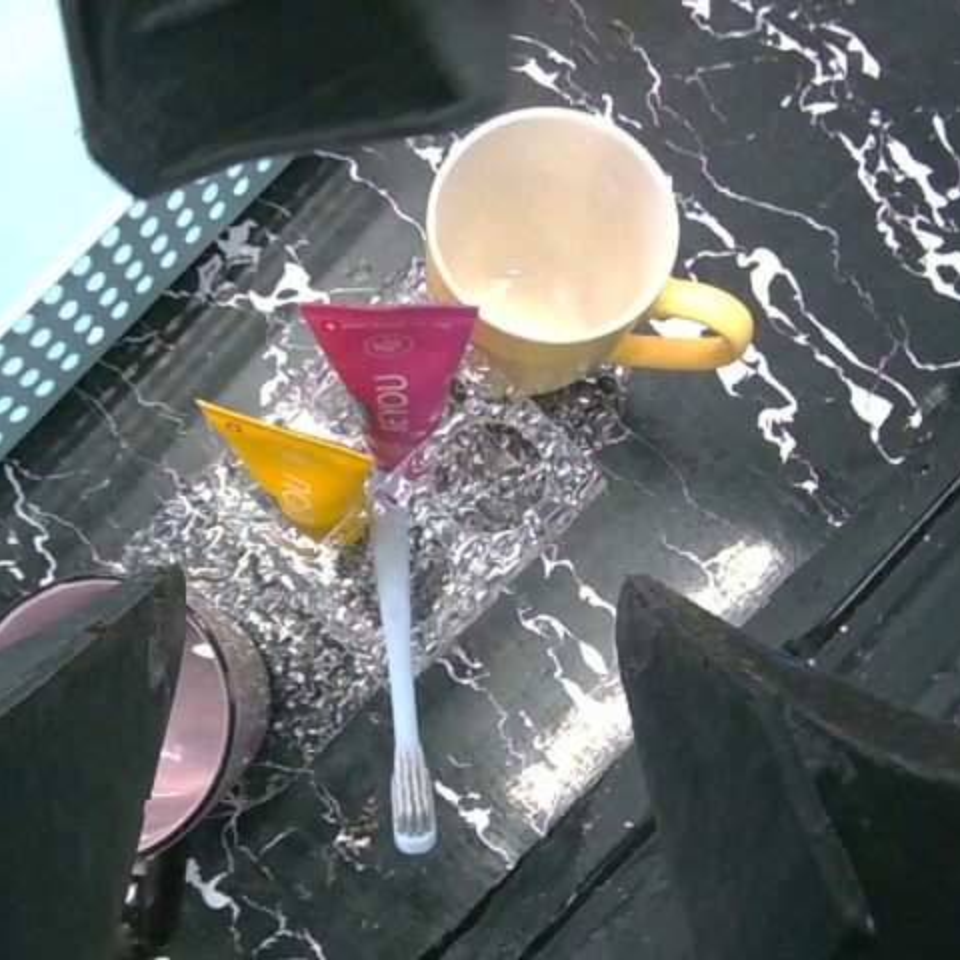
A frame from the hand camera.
Q: side-to-side offset of the yellow cup located at (553, 219) from fingertips
(a) right 0.05 m
(b) left 0.05 m
A: a
Q: how far do the fingers have to go forward to get to the pink-magenta tube located at (393, 349)
(a) 0.15 m
(b) 0.10 m
(c) 0.33 m
(d) 0.22 m
A: b
Q: How far ahead along the tool axis is the yellow cup located at (553, 219) from the TCP?
(a) 0.30 m
(b) 0.18 m
A: b
Q: Is the closest approach of the TCP's axis to the pink-magenta tube located at (393, 349) within 0.02 m?
(a) Yes
(b) No
A: b
